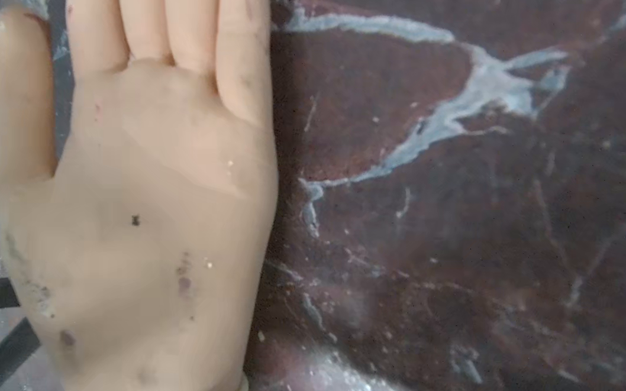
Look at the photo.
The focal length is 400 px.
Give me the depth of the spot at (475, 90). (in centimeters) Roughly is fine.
9 centimeters.
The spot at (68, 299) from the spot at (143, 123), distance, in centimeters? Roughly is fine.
5 centimeters.
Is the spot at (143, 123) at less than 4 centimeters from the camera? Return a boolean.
False
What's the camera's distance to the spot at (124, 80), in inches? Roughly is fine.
4 inches.
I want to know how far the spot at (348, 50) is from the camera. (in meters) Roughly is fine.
0.11 meters.
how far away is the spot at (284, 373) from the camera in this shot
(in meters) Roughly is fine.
0.13 meters.
